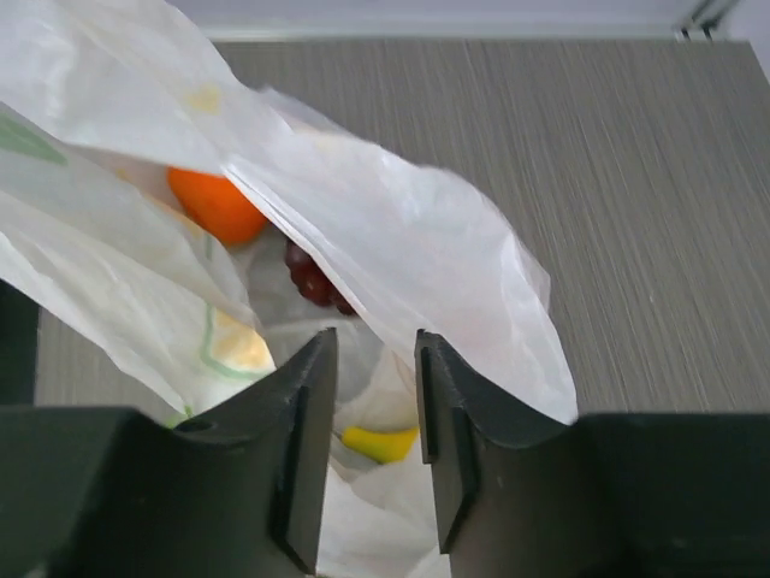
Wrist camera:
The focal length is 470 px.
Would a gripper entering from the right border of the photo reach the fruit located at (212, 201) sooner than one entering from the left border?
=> no
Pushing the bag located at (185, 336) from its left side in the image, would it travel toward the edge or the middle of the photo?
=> the middle
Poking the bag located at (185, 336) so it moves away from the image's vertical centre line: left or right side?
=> right
